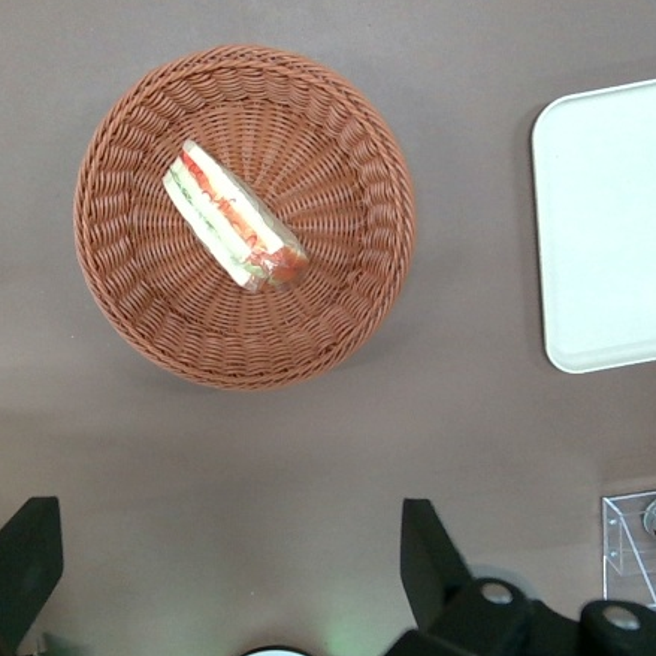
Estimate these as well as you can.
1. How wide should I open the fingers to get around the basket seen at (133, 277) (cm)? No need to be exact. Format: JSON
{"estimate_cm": 29}
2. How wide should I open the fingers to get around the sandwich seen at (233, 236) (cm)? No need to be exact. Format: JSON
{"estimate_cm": 6}
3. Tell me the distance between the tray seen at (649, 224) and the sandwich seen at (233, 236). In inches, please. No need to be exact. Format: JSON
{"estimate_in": 16}
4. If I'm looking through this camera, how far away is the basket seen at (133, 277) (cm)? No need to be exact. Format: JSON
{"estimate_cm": 54}
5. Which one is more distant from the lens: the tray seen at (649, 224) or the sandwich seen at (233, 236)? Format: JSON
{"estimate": "tray"}
